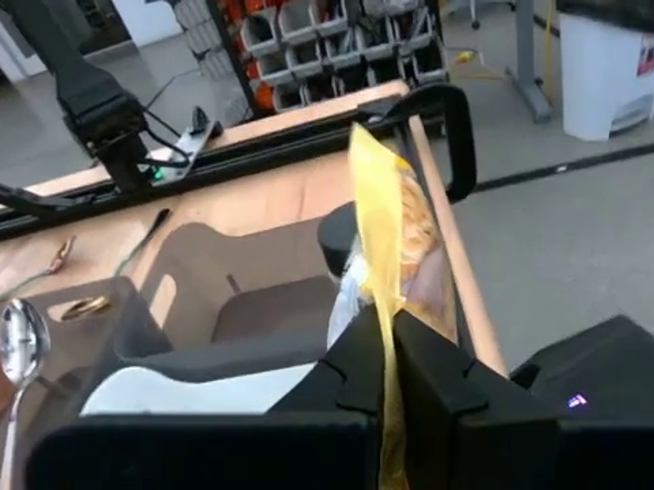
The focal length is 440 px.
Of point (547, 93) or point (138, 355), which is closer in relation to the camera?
point (138, 355)

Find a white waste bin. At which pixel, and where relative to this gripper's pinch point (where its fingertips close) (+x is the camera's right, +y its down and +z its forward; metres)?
(620, 61), offset (1.105, -0.718, 1.527)

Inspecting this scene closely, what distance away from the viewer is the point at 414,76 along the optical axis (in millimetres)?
2087

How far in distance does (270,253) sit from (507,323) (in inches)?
43.98

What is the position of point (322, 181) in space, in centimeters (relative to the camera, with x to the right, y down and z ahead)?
(-0.5, -7.4, 51.6)

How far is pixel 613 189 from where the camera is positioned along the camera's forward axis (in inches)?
62.85

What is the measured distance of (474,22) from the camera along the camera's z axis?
11.346ft

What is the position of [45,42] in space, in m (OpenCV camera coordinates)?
(-0.324, -0.233, 0.512)

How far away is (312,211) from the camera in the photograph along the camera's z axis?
18.58 inches

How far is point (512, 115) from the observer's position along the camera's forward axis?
2226 mm

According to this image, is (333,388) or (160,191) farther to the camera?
(160,191)

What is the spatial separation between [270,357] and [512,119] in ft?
7.520

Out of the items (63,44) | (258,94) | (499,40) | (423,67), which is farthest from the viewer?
(499,40)

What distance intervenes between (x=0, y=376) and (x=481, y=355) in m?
0.402

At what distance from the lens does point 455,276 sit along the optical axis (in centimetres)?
33.2

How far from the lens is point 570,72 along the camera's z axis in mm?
1766

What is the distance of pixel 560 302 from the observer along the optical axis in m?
1.297

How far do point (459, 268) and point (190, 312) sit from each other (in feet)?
0.710
